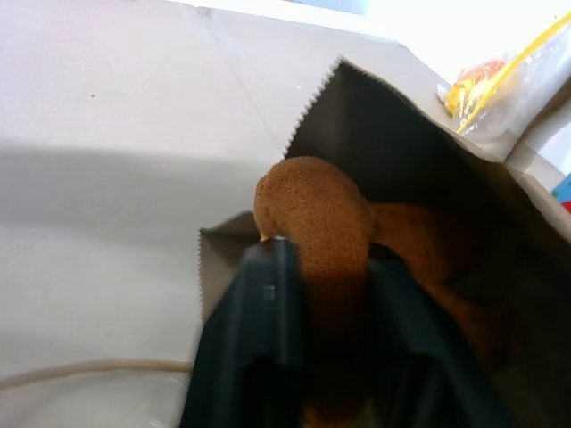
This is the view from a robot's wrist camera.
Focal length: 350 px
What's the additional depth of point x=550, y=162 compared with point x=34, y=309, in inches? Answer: 11.3 inches.
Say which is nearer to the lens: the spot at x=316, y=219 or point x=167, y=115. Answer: The spot at x=316, y=219.
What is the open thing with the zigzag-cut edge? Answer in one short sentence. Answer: It looks like a brown paper bag.
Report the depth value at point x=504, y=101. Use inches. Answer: 19.1 inches.
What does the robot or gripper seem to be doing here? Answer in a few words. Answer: Moving a soft item into or out of a bag
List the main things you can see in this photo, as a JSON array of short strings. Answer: ["dark gripper fingers", "fuzzy orange-brown item", "open paper bag", "clear plastic bag with a yellow strip", "pale cord-like strip", "white surface"]
